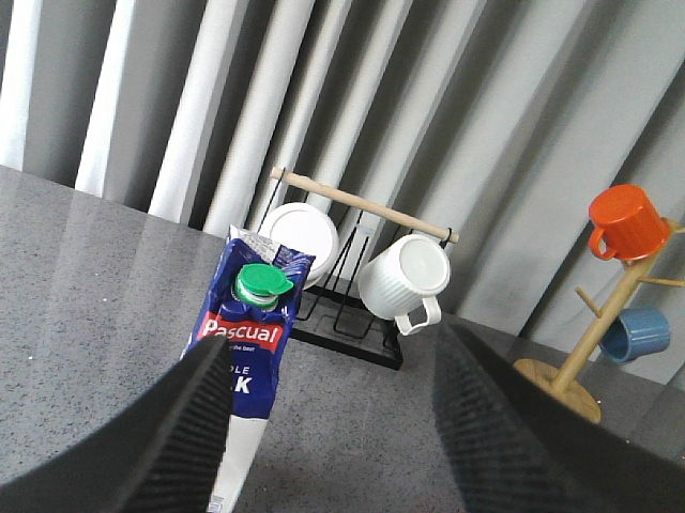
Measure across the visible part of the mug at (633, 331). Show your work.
Physical size ≈ 6.4 cm
Edges: (626, 308), (641, 355)
Size in the image = √((641 - 626)² + (355 - 308)²) = 49 px
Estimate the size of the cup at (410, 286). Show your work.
Physical size ≈ 11.7 cm
Edges: (375, 314), (447, 257)
Size in the image = √((447 - 375)² + (314 - 257)²) = 92 px
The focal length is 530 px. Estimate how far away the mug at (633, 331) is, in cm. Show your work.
Distance = focal length · physical size / size in the image = 530 · 6.4 / 49 = 69.2 cm
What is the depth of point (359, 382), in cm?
61.2
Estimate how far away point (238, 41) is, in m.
0.712
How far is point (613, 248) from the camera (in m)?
0.665
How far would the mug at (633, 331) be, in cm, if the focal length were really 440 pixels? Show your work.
Distance = focal length · physical size / size in the image = 440 · 6.4 / 49 = 57.5 cm
